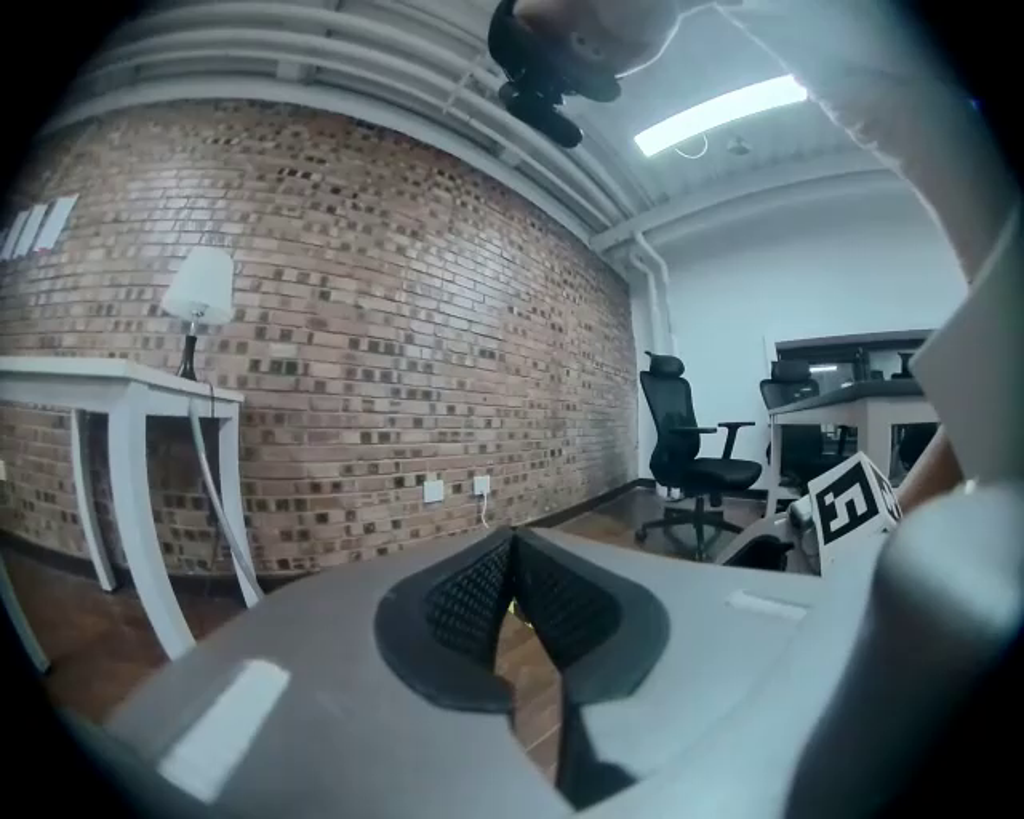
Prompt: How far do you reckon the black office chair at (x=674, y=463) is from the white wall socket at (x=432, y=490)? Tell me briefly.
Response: roughly 50.2 inches

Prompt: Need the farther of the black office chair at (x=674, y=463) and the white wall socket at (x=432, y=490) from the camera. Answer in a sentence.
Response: It would be the black office chair.

